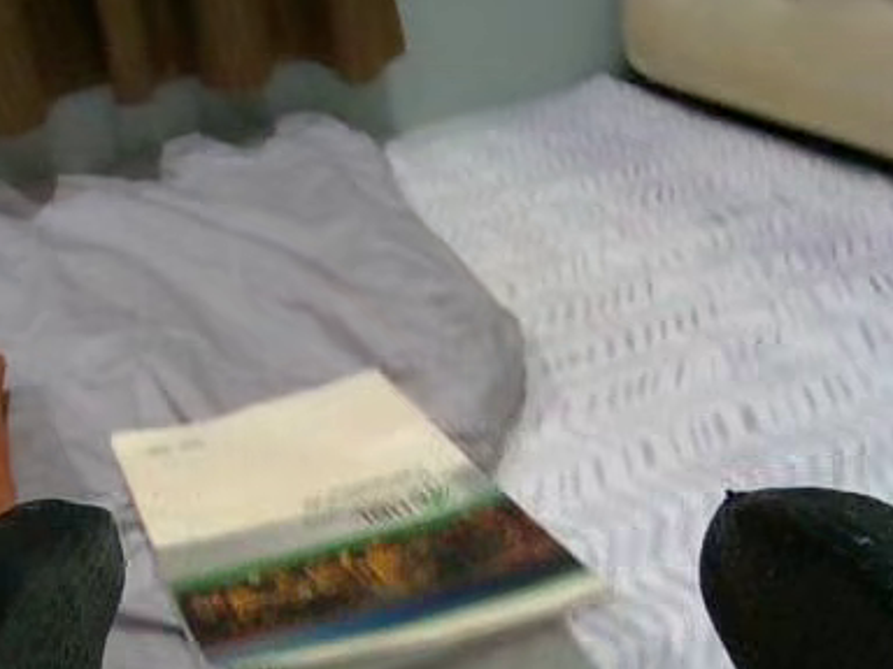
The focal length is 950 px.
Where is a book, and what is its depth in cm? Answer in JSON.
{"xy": [331, 537], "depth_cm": 52.2}
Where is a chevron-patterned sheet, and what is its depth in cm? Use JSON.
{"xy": [749, 310], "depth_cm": 76.7}
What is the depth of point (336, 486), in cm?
56.6
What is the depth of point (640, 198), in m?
0.982
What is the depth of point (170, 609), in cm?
48.6
